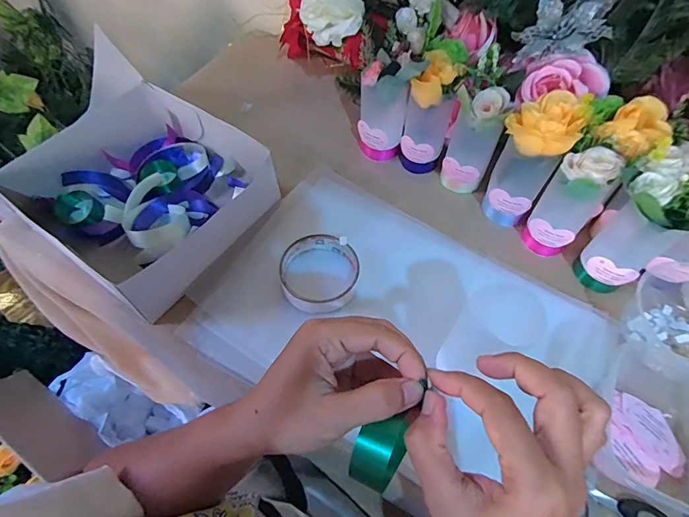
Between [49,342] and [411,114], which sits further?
[49,342]

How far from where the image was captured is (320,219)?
474mm

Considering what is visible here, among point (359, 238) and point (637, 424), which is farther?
point (359, 238)

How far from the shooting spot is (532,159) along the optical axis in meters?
0.414

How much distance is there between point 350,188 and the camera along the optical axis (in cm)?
51.0

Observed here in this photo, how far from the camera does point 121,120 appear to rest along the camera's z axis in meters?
0.494

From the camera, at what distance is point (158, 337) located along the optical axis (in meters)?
0.408

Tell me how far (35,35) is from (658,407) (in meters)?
1.540

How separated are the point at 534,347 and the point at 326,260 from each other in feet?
0.743

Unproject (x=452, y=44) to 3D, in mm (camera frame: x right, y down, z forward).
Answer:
(114, -226, 435)

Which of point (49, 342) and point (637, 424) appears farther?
point (49, 342)

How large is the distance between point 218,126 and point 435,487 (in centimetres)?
42.3

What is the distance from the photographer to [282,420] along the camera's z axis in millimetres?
231

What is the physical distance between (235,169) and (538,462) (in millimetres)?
435

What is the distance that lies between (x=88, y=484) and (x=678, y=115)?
0.590 m

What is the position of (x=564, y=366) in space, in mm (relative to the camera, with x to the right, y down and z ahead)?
(209, 103, 391)

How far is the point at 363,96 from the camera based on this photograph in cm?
47.7

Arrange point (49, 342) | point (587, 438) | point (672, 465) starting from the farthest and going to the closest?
point (49, 342) > point (672, 465) > point (587, 438)

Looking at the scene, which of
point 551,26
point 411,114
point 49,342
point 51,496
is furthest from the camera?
point 49,342

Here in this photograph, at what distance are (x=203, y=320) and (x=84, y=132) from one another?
0.265 metres

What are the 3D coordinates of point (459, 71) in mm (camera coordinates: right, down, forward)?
(120, -195, 430)

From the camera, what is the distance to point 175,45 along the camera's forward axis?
88.4 centimetres

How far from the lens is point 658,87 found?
45.2 cm
